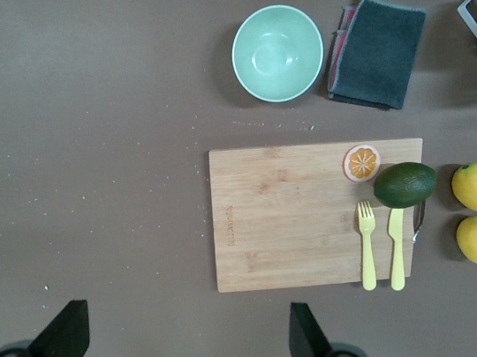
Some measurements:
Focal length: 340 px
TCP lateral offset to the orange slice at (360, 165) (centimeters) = right by 24
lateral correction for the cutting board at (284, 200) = right
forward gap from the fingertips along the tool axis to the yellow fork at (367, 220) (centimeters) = 36
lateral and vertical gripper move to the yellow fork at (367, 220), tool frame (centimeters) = right by 25, down by 4
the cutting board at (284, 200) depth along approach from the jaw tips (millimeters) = 367
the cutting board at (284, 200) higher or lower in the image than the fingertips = higher
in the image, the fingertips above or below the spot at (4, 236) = below
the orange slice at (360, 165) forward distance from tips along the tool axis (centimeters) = 36
